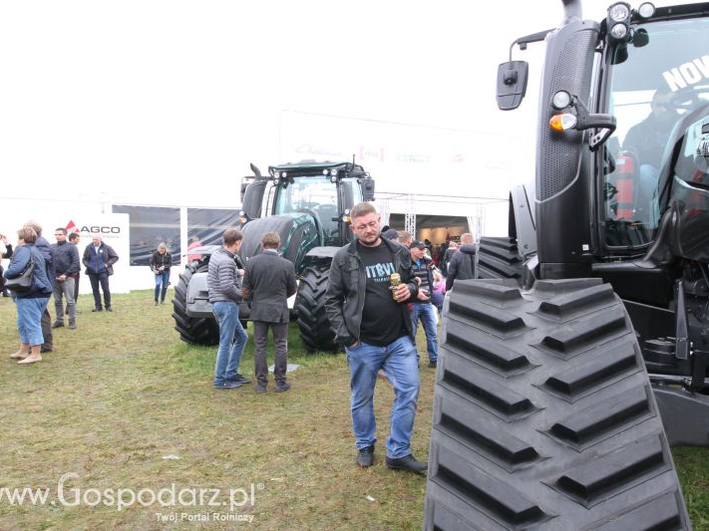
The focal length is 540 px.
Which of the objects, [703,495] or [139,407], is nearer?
[703,495]

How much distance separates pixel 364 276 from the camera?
4.08m

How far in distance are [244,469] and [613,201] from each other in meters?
3.12

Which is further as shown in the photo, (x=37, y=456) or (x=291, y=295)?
(x=291, y=295)

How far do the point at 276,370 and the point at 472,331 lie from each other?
4577mm

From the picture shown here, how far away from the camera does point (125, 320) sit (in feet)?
38.9

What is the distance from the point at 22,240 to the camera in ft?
24.6

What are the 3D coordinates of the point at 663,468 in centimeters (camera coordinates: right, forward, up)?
(85, 147, -56)

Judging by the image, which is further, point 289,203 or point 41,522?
point 289,203

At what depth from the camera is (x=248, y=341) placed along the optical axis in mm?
8778

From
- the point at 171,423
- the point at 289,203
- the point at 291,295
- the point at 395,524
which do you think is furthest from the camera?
the point at 289,203

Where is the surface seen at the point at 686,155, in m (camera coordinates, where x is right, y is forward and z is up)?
(1.35, 2.17, 0.45)

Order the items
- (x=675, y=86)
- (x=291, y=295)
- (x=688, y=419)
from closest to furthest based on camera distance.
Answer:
(x=688, y=419) → (x=675, y=86) → (x=291, y=295)

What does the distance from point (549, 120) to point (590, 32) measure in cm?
42

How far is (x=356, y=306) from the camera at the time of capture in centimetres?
404

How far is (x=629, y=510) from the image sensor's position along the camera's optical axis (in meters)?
1.38

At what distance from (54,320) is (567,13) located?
12475mm

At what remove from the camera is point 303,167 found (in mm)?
8937

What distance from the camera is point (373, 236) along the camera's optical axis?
4127 mm

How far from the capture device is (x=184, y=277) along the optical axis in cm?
796

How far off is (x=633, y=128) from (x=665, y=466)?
177cm

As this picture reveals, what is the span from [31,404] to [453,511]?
5.73 metres

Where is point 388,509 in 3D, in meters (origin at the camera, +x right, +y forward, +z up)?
(0.22, 3.43, -1.56)
